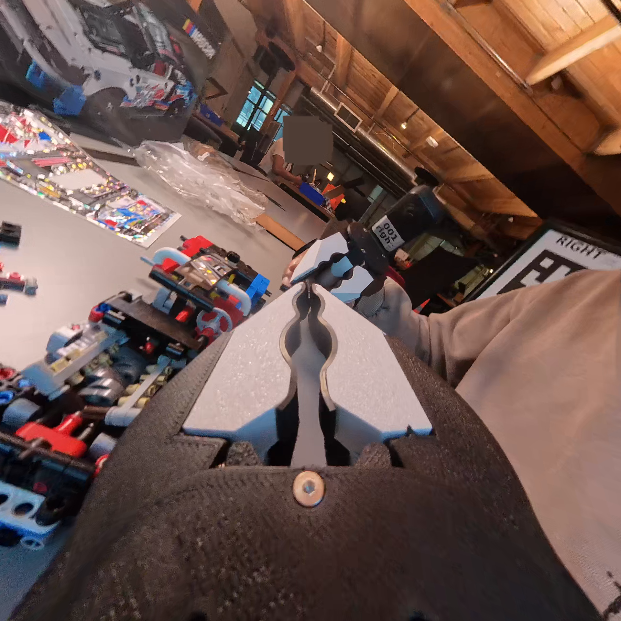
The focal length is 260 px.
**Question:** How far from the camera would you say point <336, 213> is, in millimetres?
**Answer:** It's about 4666 millimetres away.

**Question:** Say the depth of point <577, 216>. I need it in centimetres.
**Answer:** The camera is 367.7 centimetres from point <577, 216>.

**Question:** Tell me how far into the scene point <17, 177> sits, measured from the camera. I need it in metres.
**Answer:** I'd estimate 0.245 metres.

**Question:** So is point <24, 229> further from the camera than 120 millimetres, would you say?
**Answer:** yes

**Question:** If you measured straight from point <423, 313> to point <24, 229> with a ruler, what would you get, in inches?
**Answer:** That's roughly 127.4 inches.

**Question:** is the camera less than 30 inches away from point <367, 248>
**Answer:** yes

